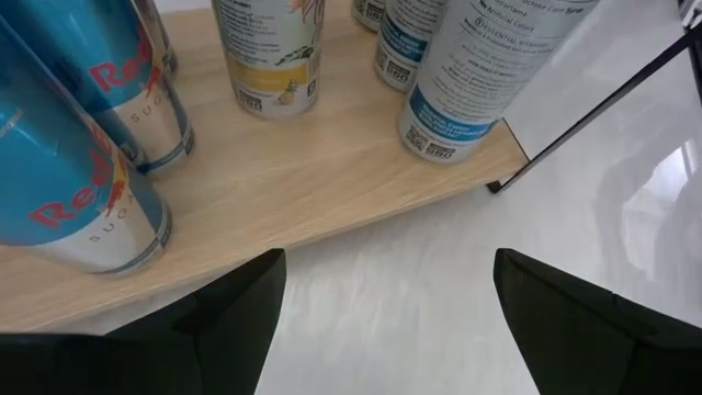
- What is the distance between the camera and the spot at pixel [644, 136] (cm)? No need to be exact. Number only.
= 35
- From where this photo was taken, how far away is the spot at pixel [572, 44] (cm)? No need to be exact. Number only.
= 38
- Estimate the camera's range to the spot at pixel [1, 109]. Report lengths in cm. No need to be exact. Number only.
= 8
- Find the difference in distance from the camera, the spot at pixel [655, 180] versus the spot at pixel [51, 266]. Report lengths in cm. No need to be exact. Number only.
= 15
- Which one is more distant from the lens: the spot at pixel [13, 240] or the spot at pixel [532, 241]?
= spot at pixel [532, 241]
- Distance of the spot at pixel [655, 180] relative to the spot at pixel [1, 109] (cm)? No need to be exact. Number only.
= 44
